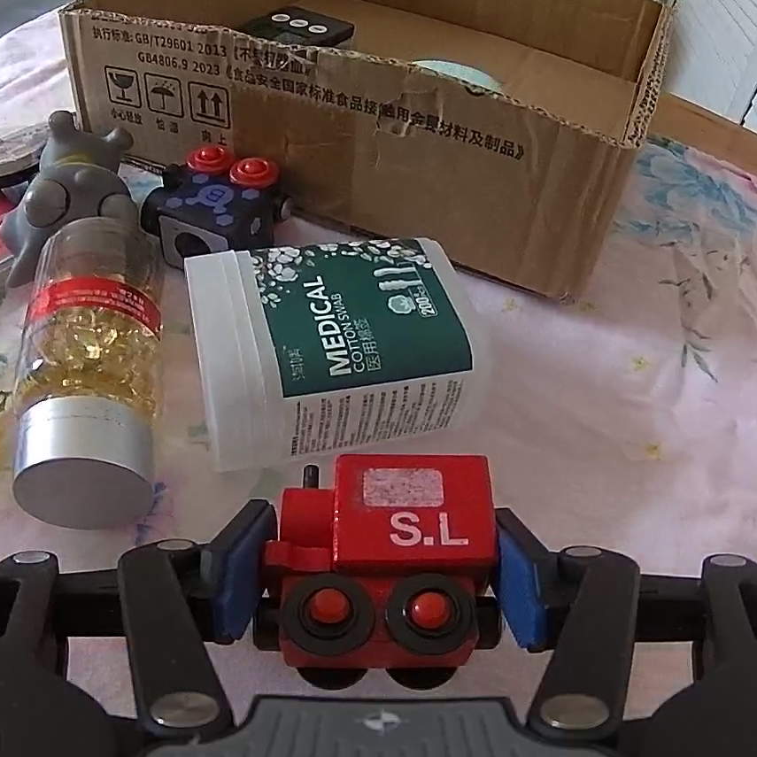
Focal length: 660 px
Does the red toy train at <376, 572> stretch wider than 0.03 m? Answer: yes
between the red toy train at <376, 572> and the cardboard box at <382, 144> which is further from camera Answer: the cardboard box
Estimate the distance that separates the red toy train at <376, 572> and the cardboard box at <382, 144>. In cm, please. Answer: around 16.8 cm
